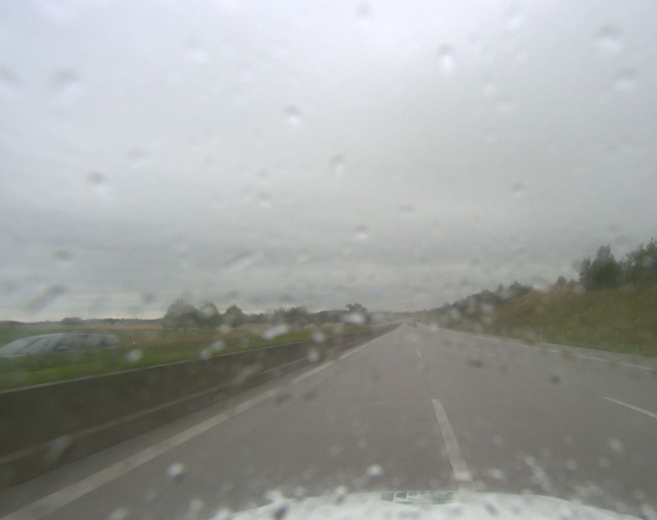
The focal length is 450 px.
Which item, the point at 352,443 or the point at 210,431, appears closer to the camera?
the point at 352,443

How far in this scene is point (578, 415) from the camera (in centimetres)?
637

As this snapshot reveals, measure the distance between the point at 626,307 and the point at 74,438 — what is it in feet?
133

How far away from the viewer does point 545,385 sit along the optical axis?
985cm

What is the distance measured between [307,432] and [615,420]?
15.4 ft

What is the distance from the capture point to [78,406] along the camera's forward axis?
5.92 meters

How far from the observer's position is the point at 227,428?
267 inches

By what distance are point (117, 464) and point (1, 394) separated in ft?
4.31

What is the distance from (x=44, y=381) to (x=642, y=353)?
21218 mm

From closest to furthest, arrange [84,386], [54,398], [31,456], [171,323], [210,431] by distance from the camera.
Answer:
1. [31,456]
2. [54,398]
3. [84,386]
4. [210,431]
5. [171,323]

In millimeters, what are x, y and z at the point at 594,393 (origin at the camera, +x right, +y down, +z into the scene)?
(5680, 2762, 8432)

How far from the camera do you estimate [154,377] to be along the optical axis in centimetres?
754

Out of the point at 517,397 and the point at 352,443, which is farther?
the point at 517,397

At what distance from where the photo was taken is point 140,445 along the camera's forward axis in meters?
6.16

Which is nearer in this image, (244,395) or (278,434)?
(278,434)

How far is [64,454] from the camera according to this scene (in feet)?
18.0

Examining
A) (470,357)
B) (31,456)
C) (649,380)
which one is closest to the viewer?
(31,456)

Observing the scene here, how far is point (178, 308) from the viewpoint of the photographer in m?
77.3

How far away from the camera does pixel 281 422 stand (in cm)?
711

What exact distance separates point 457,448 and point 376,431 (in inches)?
53.9

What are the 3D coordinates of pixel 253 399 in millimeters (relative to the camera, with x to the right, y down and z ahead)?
(-1506, 2919, 9608)

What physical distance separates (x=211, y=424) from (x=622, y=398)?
25.0ft

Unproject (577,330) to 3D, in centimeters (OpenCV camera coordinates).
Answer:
(2146, 582, 3503)
